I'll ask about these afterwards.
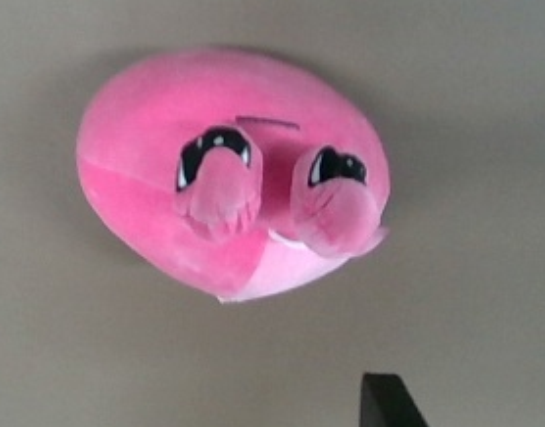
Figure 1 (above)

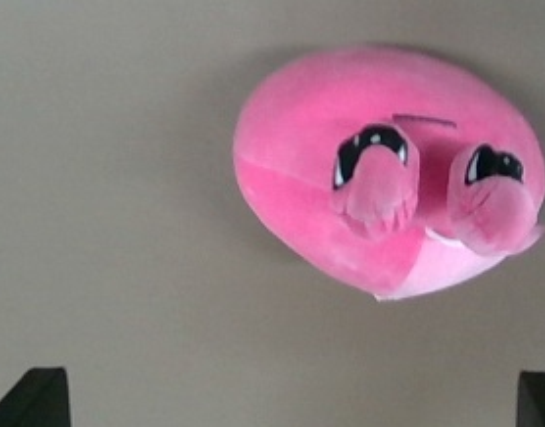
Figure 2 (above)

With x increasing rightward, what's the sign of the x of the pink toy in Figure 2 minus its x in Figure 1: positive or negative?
Positive

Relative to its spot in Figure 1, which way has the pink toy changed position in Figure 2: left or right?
Right

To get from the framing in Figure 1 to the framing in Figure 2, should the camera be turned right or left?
Left

